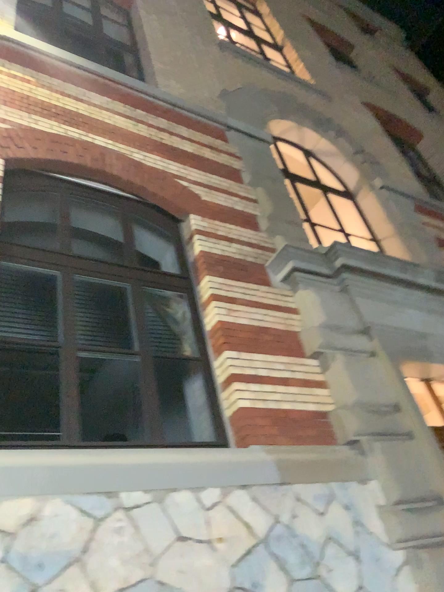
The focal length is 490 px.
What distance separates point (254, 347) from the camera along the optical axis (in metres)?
4.12

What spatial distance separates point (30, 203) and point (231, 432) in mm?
2621

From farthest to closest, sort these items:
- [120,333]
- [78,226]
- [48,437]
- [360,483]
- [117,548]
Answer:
[78,226] > [120,333] > [360,483] > [48,437] > [117,548]

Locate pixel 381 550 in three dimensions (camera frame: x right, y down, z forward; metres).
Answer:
(1.07, 1.74, 3.29)

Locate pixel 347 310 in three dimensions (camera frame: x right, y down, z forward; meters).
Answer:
(1.22, 0.19, 4.76)

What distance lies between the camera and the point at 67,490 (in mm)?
2506

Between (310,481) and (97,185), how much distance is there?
3104 mm

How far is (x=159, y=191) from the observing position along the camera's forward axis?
479 centimetres

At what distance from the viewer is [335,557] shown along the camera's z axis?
3092mm

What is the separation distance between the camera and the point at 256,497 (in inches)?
121

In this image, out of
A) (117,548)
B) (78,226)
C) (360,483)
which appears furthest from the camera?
(78,226)

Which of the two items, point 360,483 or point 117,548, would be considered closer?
point 117,548

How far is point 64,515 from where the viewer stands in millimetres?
2420

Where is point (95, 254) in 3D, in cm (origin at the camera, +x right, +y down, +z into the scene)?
(-107, -30, 418)

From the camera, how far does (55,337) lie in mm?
3490

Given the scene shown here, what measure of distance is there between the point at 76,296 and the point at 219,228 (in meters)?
1.67

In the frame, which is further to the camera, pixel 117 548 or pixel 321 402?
pixel 321 402

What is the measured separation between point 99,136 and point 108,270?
1.58 m

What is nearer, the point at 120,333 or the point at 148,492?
the point at 148,492

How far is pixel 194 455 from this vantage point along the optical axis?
303 cm

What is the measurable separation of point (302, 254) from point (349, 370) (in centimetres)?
122

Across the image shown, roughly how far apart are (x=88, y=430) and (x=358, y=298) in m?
2.88

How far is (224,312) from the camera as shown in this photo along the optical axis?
4.24 metres
